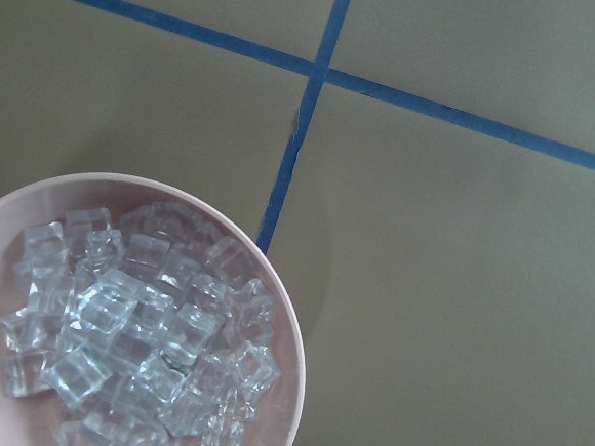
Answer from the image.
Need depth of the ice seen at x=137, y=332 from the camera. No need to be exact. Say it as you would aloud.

Twenty-eight centimetres.

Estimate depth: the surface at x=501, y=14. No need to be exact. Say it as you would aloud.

Thirty-one centimetres.

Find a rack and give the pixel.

No rack in this image.

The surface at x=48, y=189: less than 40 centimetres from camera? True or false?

True.

